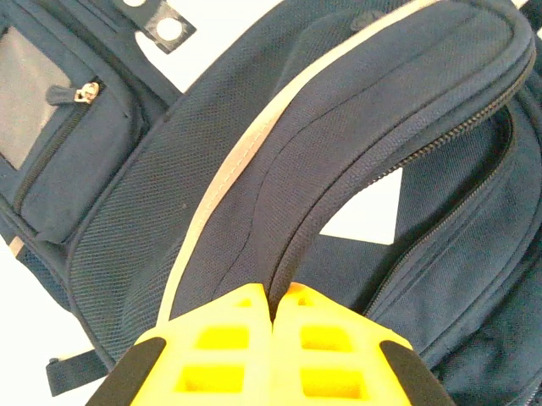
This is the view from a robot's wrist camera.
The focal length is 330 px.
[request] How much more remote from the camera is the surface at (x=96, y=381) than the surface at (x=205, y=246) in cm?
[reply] 14.2
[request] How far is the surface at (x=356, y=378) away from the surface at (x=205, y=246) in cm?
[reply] 9.3
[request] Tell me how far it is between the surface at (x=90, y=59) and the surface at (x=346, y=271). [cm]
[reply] 20.6
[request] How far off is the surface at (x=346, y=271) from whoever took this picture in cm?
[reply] 17.9
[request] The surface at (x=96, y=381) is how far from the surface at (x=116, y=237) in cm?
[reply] 18.0
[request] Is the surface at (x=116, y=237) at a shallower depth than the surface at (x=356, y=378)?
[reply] no
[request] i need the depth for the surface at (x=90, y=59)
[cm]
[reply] 21.0
